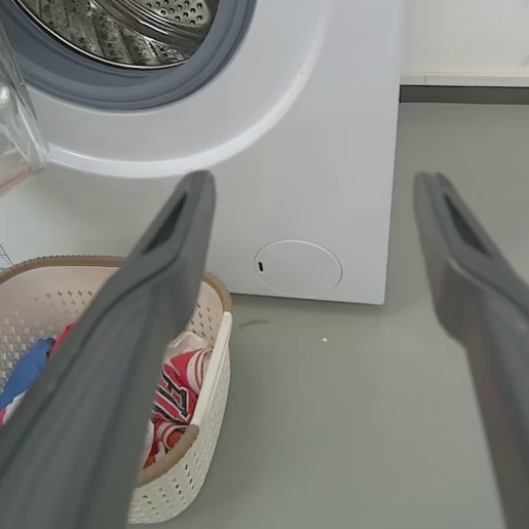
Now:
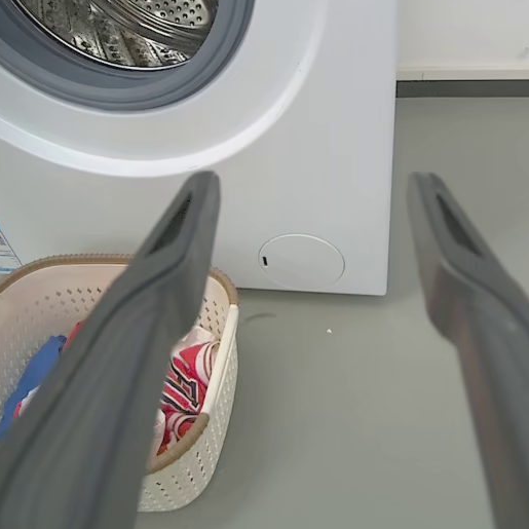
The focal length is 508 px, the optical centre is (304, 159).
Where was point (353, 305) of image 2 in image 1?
[351, 314]
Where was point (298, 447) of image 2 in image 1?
[290, 459]
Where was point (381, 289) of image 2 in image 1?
[379, 298]
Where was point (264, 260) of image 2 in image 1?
[260, 265]
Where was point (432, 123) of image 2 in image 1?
[435, 130]
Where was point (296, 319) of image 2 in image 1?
[291, 327]
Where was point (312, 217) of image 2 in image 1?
[310, 223]
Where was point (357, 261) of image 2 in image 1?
[355, 269]
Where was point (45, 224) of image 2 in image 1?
[37, 223]
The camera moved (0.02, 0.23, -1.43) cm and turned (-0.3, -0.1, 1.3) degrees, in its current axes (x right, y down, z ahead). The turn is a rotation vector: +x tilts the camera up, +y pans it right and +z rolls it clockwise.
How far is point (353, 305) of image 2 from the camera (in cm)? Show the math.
Same point in image 1: (351, 314)
Lens distortion: small
Corrected for the turn = (351, 314) rotated by (0.3, 0.1, -1.3) degrees = (355, 310)
Disparity in y = 310 - 305 = 5 px, too small to triangulate
Depth ≈ 71.6 cm
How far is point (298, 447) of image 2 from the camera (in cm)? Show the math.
Same point in image 1: (290, 459)
Lens distortion: small
Corrected for the turn = (290, 459) rotated by (0.3, 0.1, -1.3) degrees = (298, 456)
Disparity in y = 456 - 447 = 9 px, too small to triangulate
Depth ≈ 56.6 cm
